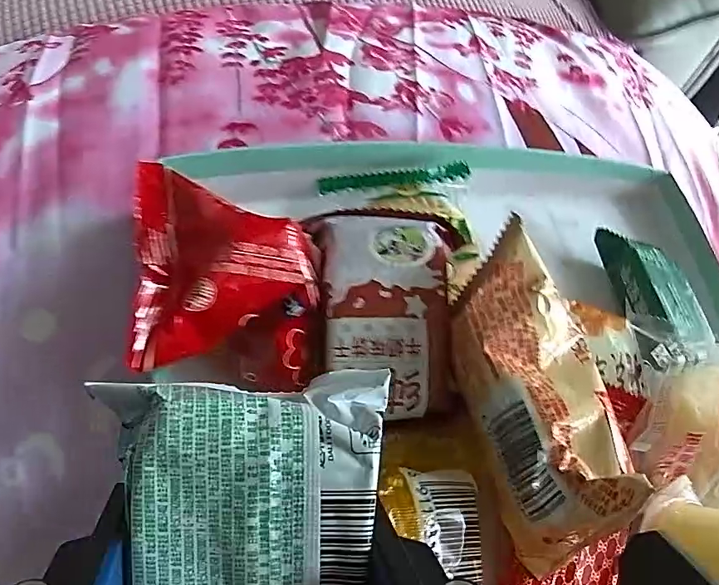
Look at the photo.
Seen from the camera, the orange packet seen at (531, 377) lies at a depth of 5.4 in.
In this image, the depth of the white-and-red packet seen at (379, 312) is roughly 6.3 in.
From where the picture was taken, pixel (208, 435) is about 3.6 in away.
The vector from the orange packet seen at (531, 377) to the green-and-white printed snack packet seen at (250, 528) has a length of 3.4 in.
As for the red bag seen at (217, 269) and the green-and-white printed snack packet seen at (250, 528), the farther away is the red bag.
